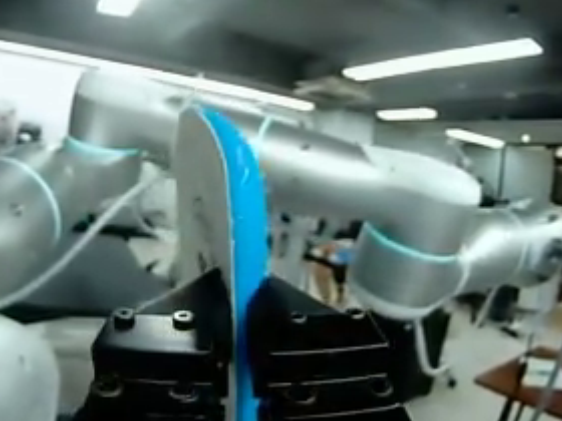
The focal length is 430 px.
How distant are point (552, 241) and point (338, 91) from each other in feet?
15.389

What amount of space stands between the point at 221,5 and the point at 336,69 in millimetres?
1771

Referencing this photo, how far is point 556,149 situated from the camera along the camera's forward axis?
4918mm

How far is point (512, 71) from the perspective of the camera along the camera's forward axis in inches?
174.26

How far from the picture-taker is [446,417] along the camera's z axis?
2148mm

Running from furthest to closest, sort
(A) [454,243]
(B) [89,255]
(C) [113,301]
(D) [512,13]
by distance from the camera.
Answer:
(D) [512,13]
(B) [89,255]
(C) [113,301]
(A) [454,243]

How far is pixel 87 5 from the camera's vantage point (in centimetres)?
382.2

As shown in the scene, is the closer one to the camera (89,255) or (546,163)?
(89,255)

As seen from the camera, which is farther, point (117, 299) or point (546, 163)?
point (546, 163)

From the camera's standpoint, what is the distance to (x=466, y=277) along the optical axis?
53.6 cm

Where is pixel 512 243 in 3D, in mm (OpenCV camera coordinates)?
(353, 66, 582)

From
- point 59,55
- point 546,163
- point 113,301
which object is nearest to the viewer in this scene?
point 113,301

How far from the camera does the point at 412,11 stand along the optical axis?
3.358m

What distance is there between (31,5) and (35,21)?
205mm

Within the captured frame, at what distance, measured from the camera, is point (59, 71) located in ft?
14.193

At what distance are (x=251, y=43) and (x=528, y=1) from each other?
10.420 feet

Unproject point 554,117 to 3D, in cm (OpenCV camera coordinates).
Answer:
(377.1, -104.5, 482.8)

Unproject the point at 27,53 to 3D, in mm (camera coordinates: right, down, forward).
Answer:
(-2974, -1740, 4072)

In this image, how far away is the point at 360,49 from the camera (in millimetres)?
4442

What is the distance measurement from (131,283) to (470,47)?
330.8 centimetres

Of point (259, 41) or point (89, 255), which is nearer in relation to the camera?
point (89, 255)

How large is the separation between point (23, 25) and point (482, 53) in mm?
4748

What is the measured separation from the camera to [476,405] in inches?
89.24
